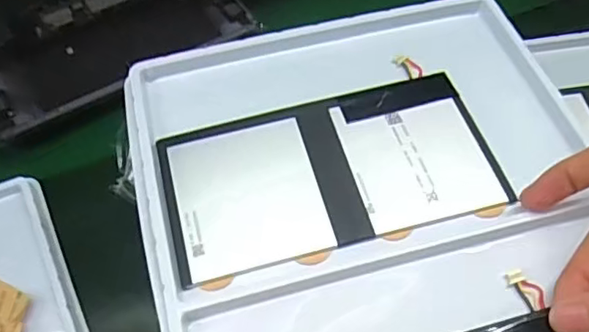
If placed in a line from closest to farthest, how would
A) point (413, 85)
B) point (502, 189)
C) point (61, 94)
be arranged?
point (502, 189), point (413, 85), point (61, 94)

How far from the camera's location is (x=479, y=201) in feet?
0.97

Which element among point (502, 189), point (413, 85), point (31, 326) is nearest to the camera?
point (502, 189)

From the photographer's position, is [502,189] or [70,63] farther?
[70,63]

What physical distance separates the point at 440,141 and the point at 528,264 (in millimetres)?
80

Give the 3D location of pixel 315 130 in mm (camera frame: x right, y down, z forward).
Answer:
(12, -20, 319)

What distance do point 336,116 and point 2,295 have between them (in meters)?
0.28

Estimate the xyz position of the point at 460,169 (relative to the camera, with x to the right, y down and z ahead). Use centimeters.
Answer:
(8.9, 0.2, 30.5)

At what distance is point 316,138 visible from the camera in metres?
0.32

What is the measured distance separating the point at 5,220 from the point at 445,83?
338 millimetres

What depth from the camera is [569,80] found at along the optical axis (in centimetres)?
52.2

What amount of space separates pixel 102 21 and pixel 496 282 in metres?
0.46

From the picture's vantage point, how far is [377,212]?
0.29m

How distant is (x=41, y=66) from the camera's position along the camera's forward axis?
0.53 metres

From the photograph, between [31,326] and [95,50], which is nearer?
[31,326]

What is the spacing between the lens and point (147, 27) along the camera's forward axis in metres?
0.56

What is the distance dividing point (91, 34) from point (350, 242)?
393 mm

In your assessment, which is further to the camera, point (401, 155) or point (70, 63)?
point (70, 63)

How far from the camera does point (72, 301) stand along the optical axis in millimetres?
402

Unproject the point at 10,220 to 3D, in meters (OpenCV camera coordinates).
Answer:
(-0.217, 0.042, 0.431)

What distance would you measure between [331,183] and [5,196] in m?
0.28

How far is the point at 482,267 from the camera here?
0.28 metres

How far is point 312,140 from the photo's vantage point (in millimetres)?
315
